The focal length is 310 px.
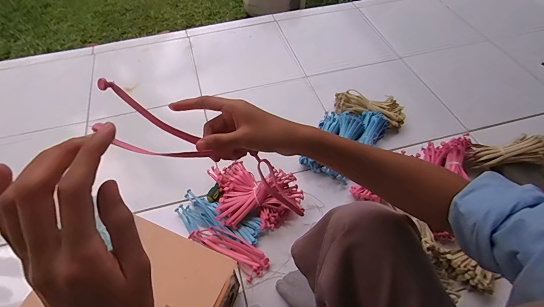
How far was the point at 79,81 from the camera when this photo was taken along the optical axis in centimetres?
115.7

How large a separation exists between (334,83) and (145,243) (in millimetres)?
867

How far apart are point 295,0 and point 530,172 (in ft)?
4.059

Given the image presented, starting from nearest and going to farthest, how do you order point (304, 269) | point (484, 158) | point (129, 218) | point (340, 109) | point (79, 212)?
point (79, 212)
point (129, 218)
point (304, 269)
point (484, 158)
point (340, 109)

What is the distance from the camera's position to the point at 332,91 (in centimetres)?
108.2

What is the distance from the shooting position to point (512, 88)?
1.234 metres

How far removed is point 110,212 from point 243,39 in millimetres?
1211

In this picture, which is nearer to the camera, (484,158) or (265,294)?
(265,294)

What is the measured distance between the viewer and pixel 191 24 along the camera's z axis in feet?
5.825

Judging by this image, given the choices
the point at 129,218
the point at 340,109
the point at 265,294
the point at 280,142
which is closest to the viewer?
the point at 129,218

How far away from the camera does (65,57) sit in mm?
1182

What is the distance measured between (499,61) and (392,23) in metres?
0.457

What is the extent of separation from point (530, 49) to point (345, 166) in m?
1.216

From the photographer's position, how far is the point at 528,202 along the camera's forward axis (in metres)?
0.286

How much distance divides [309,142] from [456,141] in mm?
643

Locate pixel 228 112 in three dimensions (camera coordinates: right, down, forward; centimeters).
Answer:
(-4.7, -4.5, 33.4)

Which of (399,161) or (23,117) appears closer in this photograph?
(399,161)

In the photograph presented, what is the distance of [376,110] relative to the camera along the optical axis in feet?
3.162

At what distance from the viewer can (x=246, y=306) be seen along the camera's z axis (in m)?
0.690

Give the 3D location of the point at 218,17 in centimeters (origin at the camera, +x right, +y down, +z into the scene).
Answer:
(-32.1, -81.3, 182.3)

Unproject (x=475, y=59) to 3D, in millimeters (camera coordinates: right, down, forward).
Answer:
(790, -364, 1229)

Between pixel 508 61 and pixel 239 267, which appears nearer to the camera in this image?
pixel 239 267

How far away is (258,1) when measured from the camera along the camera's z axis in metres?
1.616
